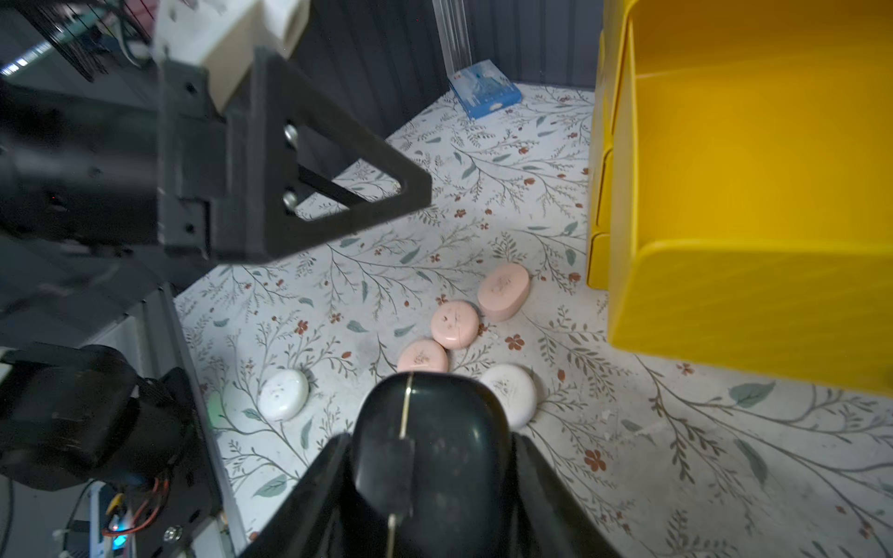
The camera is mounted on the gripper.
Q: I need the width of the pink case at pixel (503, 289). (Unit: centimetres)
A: The pink case at pixel (503, 289): about 5.9 cm.
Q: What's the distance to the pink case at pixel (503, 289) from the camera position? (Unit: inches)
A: Somewhere near 12.2 in.
